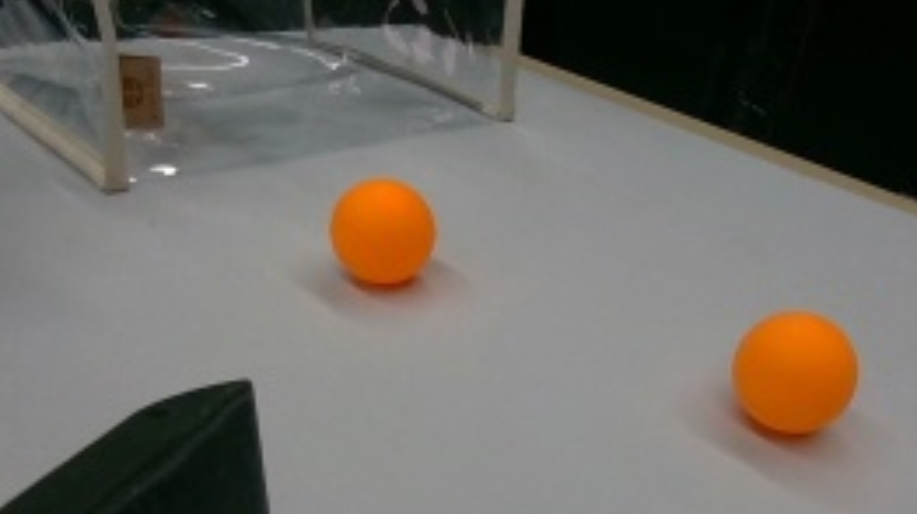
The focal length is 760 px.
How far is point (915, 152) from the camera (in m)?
1.729
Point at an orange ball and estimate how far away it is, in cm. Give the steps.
Position in the image: (796, 368)
Endpoints: (733, 372), (855, 372)
Span in the image = 855 − 733 = 122 px
Real span ≈ 3.8 cm
Depth = focal length × real span / span in the image = 760 × 3.8 / 122 = 23.7 cm
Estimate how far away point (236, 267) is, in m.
0.301
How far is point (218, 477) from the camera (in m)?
0.070
